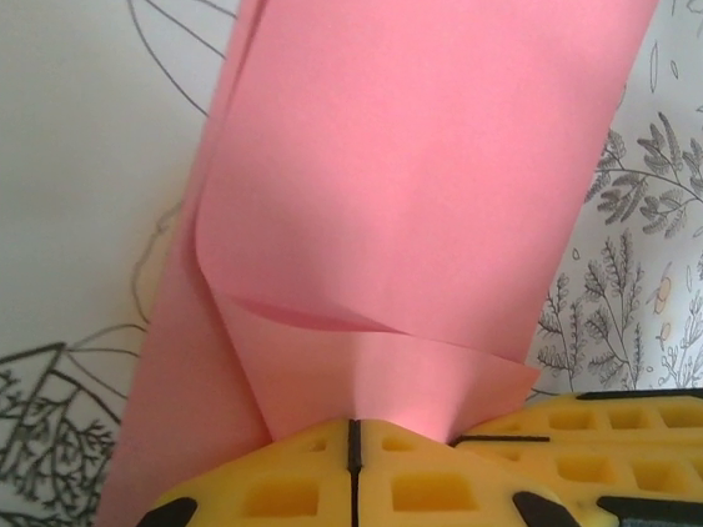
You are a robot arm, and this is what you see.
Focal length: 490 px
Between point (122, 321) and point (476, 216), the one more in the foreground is point (122, 321).
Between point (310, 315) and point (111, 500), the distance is 4.0 centimeters.
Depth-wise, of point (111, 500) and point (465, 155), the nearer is point (111, 500).
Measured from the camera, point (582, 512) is 8.4 centimeters away.
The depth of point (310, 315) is 8.4 centimeters.
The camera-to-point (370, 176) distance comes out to 8.5 centimeters.
